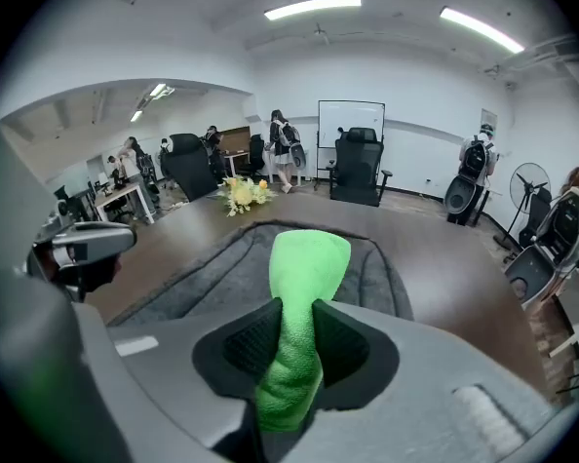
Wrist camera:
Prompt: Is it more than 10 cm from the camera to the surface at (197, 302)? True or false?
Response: True.

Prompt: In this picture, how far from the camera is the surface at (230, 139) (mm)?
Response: About 3576 mm.

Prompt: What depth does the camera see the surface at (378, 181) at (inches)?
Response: I'd estimate 105.9 in.

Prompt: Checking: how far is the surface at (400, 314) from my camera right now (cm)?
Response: Estimated at 13.3 cm.

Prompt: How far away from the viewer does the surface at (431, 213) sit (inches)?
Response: The camera is 73.7 in from the surface at (431, 213).

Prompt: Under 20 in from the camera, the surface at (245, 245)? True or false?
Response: True.

